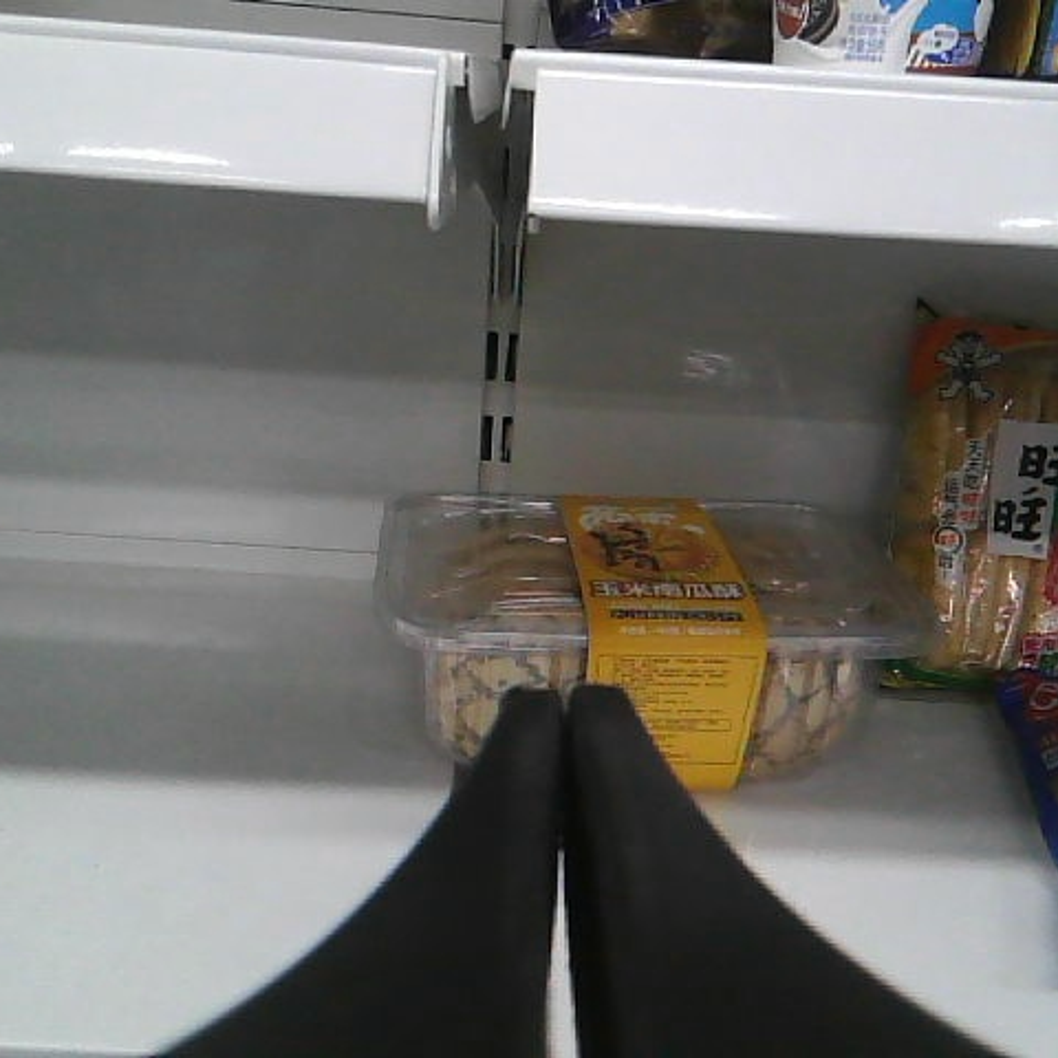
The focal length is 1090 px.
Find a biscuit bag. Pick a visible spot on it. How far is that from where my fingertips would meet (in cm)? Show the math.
Where the fingertips would meet: at (561, 762), depth ≈ 12.0 cm
Biscuit bag: at (1017, 413), depth ≈ 56.8 cm
Ahead = object depth − fingertip depth = 56.8 − 12.0 = 44.8 cm
Right of the fingertips ≈ 23.6 cm
Down from the fingertips ≈ -7.0 cm
Straight-line distance = √(ahead² + right² + down²) = √(44.8² + 23.6² + (-7.0)²) = 51.1 cm
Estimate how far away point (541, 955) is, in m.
0.070
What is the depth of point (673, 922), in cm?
7.3
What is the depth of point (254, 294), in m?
0.605
